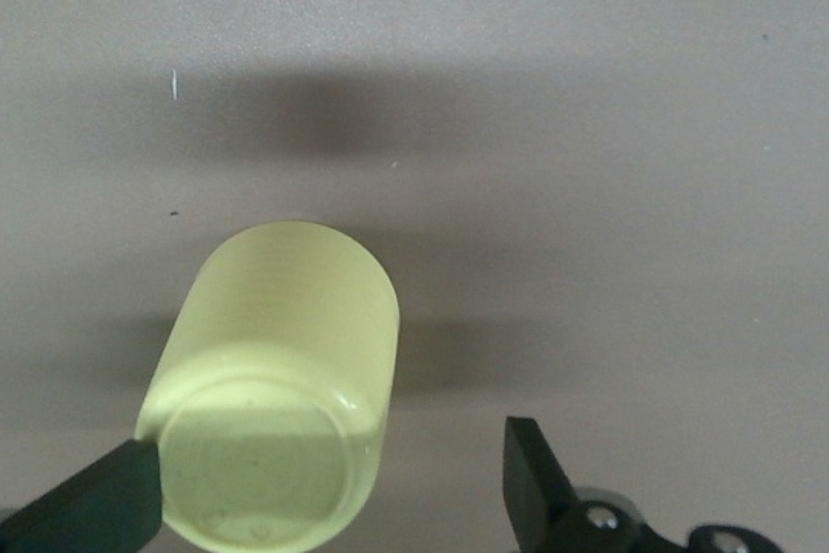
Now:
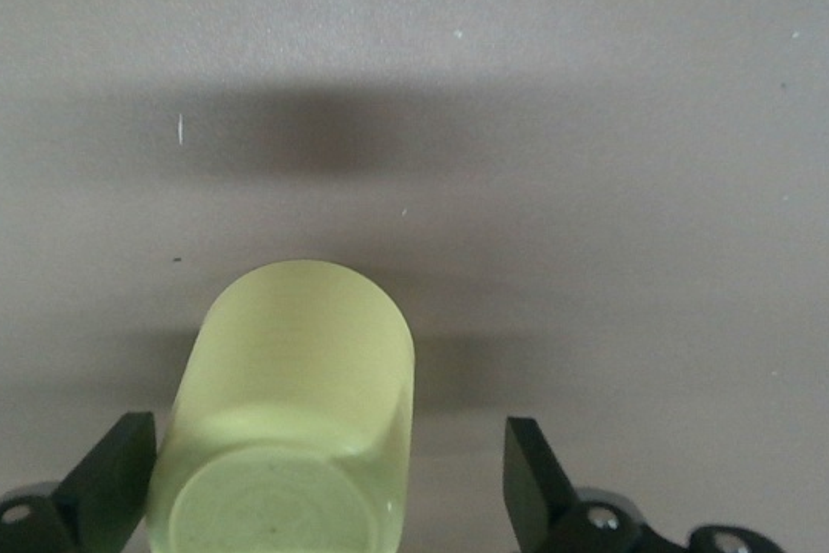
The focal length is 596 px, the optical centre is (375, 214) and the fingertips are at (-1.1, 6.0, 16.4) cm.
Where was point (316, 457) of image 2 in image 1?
[296, 393]
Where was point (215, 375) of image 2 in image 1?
[203, 319]
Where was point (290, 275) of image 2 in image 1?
[281, 234]
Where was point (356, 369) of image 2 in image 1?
[340, 321]
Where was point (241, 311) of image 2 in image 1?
[231, 263]
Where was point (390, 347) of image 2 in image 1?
[377, 305]
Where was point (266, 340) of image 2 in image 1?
[254, 288]
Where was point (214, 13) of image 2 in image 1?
out of view
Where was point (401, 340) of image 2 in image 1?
[387, 300]
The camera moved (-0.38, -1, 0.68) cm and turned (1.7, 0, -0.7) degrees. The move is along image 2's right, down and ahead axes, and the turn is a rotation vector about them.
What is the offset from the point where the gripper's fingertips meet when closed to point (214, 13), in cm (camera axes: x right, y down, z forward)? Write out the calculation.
Match in image 1: out of view, so can't triangulate
Estimated depth ~ 18.6 cm
Right of the camera = (x - centre x) * depth / focal length = (214 - 375) * 18.6 / 596 = -5.0 cm
Down from the camera = (y - centre y) * depth / focal length = (13 - 214) * 18.6 / 596 = -6.3 cm
Offset = (right, down, depth) - fingertips = (-5.0, -6.3, 18.6) - (-1.1, 6.0, 16.4) = (-3.9, -12.3, 2.2) cm
Would closing now pinch that exact spot? no
